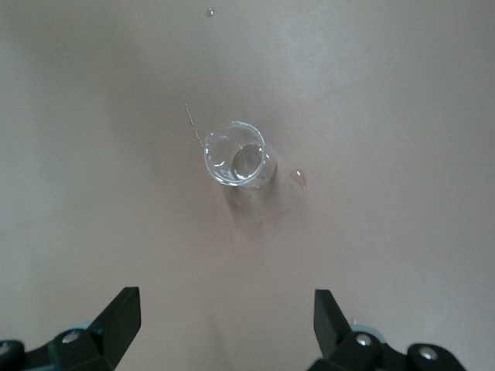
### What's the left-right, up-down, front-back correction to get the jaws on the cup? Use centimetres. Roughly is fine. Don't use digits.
Zero centimetres right, then seven centimetres up, then thirteen centimetres forward.

